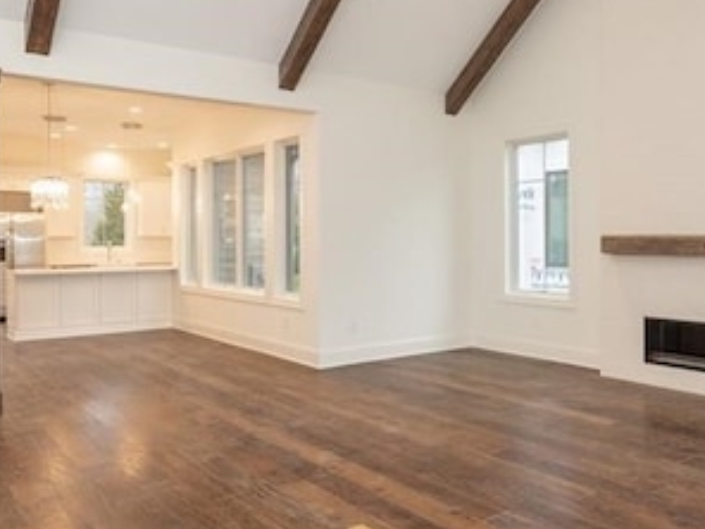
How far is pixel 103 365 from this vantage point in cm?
778

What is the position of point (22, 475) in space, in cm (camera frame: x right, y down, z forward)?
(-173, 111, 448)

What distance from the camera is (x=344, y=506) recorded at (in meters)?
3.69

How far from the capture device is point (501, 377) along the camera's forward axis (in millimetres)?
6402

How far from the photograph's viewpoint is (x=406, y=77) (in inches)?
292

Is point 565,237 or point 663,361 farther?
point 565,237

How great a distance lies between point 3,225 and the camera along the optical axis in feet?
43.4

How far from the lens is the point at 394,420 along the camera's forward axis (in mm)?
5183

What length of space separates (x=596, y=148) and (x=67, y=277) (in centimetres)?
683

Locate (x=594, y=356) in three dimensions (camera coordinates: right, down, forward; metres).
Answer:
(2.29, 0.86, 6.60)

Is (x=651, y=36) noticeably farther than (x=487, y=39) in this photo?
No

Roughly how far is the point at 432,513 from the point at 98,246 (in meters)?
11.1

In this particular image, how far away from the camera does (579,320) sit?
6751 millimetres

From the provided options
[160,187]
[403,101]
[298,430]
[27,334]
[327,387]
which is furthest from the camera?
[160,187]

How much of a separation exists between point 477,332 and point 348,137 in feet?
8.48

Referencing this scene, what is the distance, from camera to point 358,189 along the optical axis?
7.38 m

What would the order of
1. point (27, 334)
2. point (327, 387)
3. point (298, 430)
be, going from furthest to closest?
point (27, 334), point (327, 387), point (298, 430)

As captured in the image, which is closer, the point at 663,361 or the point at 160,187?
the point at 663,361

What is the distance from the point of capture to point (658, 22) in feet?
18.0

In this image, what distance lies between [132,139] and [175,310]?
318cm

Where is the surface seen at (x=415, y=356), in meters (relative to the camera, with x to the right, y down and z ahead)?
(0.70, 0.93, 7.60)

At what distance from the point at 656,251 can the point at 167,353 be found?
5.29m

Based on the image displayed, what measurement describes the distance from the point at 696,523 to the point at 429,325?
477cm
